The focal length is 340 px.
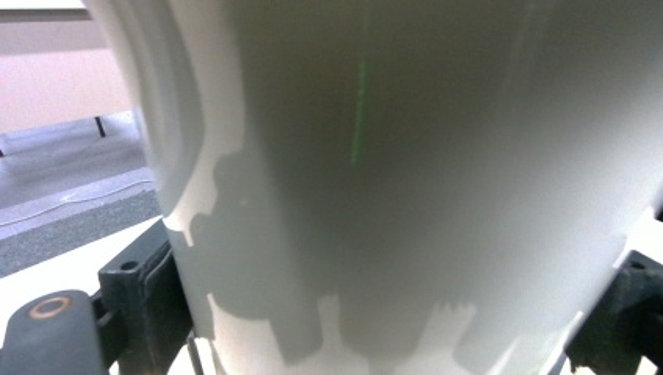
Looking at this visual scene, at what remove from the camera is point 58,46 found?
112.5 cm

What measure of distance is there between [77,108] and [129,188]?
0.38 meters

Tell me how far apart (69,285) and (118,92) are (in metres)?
1.33

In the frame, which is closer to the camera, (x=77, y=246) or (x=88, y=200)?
(x=77, y=246)

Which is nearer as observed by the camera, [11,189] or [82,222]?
[82,222]

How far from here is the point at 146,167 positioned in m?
1.61

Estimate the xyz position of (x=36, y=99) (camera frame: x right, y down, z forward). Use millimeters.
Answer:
(-1016, -306, 1160)

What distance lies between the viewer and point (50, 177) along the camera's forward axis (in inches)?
58.39

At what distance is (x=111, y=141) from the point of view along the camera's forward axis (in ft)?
5.91

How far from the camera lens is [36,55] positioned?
1.10 metres

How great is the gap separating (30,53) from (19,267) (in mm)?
691

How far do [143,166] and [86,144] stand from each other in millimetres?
400

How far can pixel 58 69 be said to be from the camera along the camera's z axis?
1.16 meters

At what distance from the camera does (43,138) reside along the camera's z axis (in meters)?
1.77

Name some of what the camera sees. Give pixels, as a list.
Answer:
- tumbler (407, 157)

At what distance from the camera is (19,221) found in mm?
1245

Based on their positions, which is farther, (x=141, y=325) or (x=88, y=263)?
(x=88, y=263)

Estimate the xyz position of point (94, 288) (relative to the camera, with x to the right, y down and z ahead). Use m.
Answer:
(-0.172, 0.073, 0.245)
